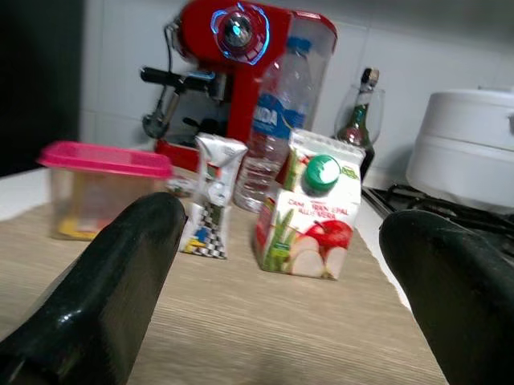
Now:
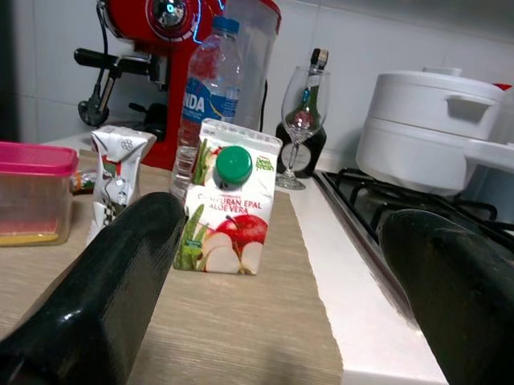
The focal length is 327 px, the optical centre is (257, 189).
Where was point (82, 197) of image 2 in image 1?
hidden
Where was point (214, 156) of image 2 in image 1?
[302, 165]
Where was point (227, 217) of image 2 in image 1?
[315, 222]
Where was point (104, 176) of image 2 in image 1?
[207, 179]
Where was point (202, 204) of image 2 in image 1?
[292, 209]
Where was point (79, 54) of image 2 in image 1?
[145, 73]
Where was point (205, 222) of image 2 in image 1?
[294, 226]
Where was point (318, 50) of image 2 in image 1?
[369, 70]
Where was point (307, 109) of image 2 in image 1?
[356, 126]
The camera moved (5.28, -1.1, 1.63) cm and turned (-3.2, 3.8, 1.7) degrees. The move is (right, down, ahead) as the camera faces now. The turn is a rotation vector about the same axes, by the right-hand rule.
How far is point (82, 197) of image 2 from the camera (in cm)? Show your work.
Match in image 1: hidden, so can't triangulate
Estimated depth ≈ 34.8 cm
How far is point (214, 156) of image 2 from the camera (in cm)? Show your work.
Match in image 1: (302, 165)
Lens distortion: small
With the camera's turn undone = (302, 165) rotated by (3.2, -3.8, -1.7) degrees = (279, 146)
Disparity in x = 279 − 214 = 65 px
Pixels from centre = 279 − 257 = 22 px
Depth = (focal length × move right − pixels from centre × move ahead) ÷ disparity = (327 × 5.28 − 22 × 1.63) ÷ 65 = (1726.56 − 35.86) ÷ 65 = 1690.7 ÷ 65 = 26.0 cm
